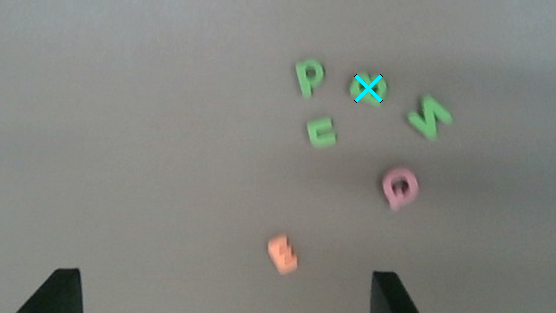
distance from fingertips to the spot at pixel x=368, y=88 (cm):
33
